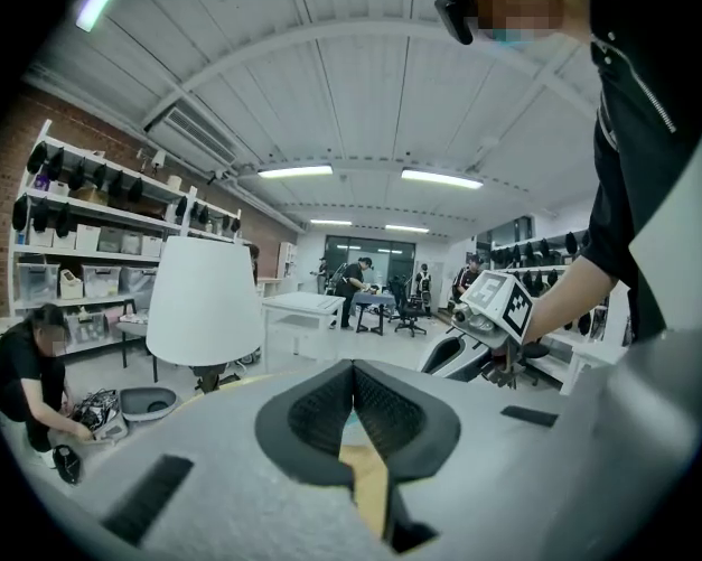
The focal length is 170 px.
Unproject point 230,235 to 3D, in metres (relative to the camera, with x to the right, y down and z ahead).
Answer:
(-2.166, -0.795, 2.595)

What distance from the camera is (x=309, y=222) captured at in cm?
506.4

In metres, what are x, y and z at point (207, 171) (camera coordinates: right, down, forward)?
(-2.539, -1.910, 2.122)

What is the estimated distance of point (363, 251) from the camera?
4891 millimetres

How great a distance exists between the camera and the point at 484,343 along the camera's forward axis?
0.173 metres

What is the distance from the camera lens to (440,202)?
3.410 m

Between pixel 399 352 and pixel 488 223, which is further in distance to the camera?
pixel 488 223

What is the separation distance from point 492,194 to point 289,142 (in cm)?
377.1

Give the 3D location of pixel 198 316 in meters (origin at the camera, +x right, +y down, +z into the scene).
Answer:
(-0.197, 0.048, 0.173)

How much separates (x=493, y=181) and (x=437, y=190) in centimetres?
109.7

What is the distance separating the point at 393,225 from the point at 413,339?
3.083 m

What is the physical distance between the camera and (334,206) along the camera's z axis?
4.558 meters

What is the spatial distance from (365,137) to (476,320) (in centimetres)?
266.1

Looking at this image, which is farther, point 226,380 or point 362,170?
point 362,170

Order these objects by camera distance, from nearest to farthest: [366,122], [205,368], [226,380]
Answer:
1. [205,368]
2. [226,380]
3. [366,122]

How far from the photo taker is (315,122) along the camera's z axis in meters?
1.671

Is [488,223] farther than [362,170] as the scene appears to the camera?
Yes

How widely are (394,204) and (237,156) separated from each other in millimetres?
3563

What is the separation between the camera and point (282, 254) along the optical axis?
17.388ft

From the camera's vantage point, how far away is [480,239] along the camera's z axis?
475.7cm

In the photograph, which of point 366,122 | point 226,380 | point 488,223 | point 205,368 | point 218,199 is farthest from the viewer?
point 488,223

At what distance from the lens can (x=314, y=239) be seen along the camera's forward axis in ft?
16.826

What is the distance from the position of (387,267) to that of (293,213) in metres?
3.244
